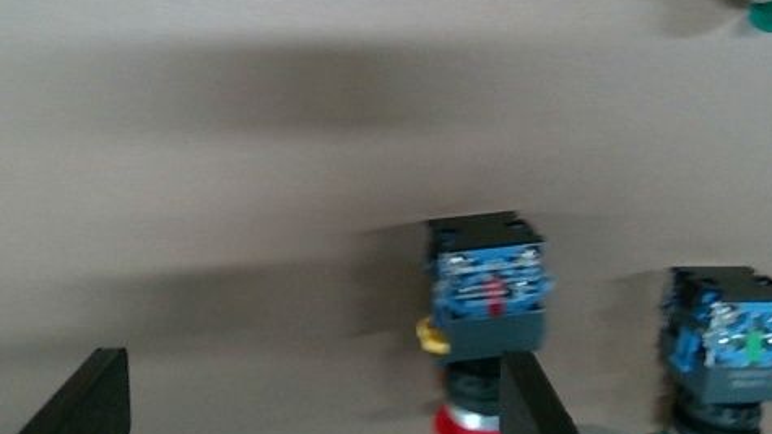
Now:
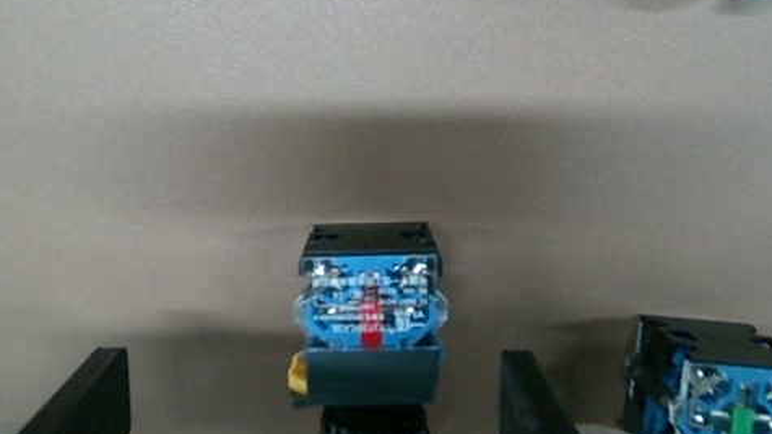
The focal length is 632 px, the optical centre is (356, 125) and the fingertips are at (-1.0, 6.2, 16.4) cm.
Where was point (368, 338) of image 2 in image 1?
[493, 308]
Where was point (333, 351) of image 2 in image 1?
[468, 321]
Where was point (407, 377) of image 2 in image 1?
[523, 334]
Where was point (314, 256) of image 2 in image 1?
[449, 251]
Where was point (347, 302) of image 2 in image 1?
[476, 283]
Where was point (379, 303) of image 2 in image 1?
[501, 282]
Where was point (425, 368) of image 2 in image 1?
[536, 326]
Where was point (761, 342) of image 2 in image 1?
[761, 280]
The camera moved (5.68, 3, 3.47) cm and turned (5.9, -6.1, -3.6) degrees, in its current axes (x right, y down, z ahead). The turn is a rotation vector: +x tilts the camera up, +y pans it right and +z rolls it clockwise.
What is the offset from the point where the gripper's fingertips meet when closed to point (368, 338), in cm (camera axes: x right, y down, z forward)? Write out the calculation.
Match in image 1: (493, 308)
Lens distortion: small
Corrected for the turn = (493, 308) rotated by (-5.9, 6.1, 3.6) degrees = (557, 399)
Disparity in x = 557 - 368 = 189 px
Pixels from centre = 557 - 356 = 201 px
Depth = (focal length × move right - pixels from centre × move ahead) / disparity = (632 × 5.68 - 201 × 3.47) / 189 = (3589.76 - 697.47) / 189 = 2892.29 / 189 = 15.3 cm
Right of the camera = (x - centre x) × depth / focal length = (368 - 356) × 15.3 / 632 = 0.3 cm
Down from the camera = (y - centre y) × depth / focal length = (338 - 125) × 15.3 / 632 = 5.2 cm
Offset = (right, down, depth) - fingertips = (0.3, 5.2, 15.3) - (-1.0, 6.2, 16.4) = (1.3, -1.0, -1.1) cm
Is that point where the fingertips would close? maybe
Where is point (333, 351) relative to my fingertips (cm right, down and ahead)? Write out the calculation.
Match in image 1: (468, 321)
Lens distortion: small
Corrected for the turn = (468, 321) rotated by (-5.9, 6.1, 3.6) degrees = (529, 410)
Disparity in x = 529 - 333 = 196 px
Pixels from centre = 529 - 356 = 173 px
Depth = (focal length × move right - pixels from centre × move ahead) / disparity = (632 × 5.68 - 173 × 3.47) / 196 = (3589.76 - 600.31) / 196 = 2989.45 / 196 = 15.3 cm
Right of the camera = (x - centre x) × depth / focal length = (333 - 356) × 15.3 / 632 = -0.6 cm
Down from the camera = (y - centre y) × depth / focal length = (351 - 125) × 15.3 / 632 = 5.5 cm
Offset = (right, down, depth) - fingertips = (-0.6, 5.5, 15.3) - (-1.0, 6.2, 16.4) = (0.4, -0.7, -1.1) cm
Is that point where the fingertips would close? yes
